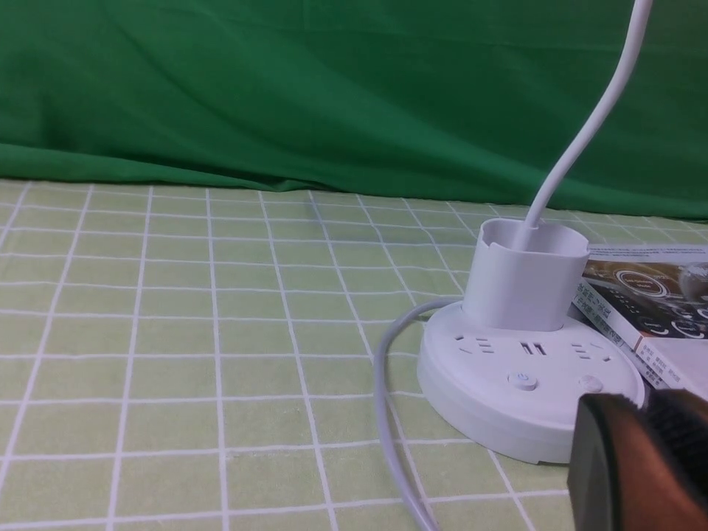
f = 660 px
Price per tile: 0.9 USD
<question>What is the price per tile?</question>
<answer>The price per tile is 0.9 USD.</answer>
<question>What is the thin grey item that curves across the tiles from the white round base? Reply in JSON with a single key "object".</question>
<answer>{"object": "cable"}</answer>
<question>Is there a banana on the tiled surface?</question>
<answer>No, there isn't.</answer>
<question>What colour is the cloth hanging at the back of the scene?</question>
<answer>The cloth at the back is green.</answer>
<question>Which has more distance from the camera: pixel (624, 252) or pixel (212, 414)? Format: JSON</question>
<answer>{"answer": "pixel (624, 252)"}</answer>
